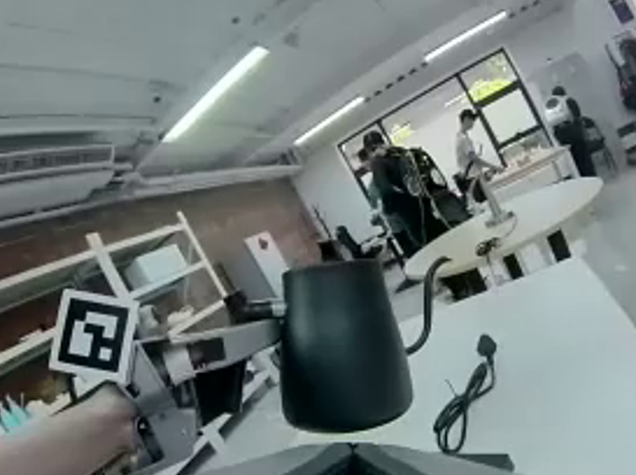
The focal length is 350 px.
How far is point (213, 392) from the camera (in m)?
0.308
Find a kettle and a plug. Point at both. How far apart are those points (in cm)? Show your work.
Kettle: at (341, 343), depth ≈ 30.2 cm
Plug: at (488, 348), depth ≈ 54.7 cm
Gap across the image ≈ 23.7 cm
Depth gap = 54.7 - 30.2 = 24.5 cm
Straight-line distance = sqrt(gap across the image^2 + depth gap^2) = sqrt(23.7^2 + 24.5^2) = 34.1 cm
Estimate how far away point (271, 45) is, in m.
2.625
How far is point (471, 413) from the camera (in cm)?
46.1
